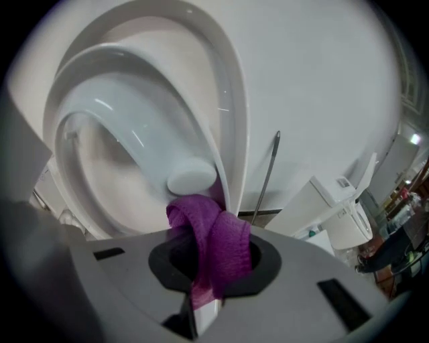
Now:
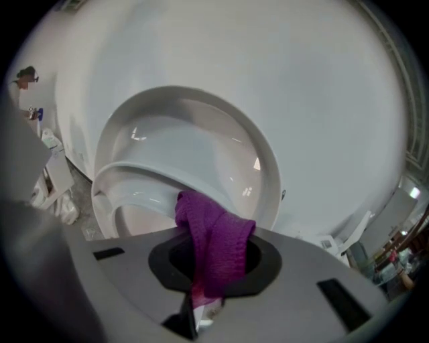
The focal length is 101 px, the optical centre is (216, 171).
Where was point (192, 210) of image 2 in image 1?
on the gripper
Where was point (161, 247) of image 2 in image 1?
on the gripper
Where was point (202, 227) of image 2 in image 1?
on the gripper
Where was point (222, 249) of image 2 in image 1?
on the gripper
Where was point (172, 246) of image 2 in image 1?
on the gripper
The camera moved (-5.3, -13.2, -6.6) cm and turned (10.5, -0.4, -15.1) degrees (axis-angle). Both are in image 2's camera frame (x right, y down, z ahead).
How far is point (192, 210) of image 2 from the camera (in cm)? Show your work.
Same point in image 1: it moves with the camera, so can't triangulate
Depth by eye ≈ 8.7 cm
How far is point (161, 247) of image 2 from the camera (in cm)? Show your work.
Same point in image 1: it moves with the camera, so can't triangulate
Depth by eye ≈ 5.3 cm
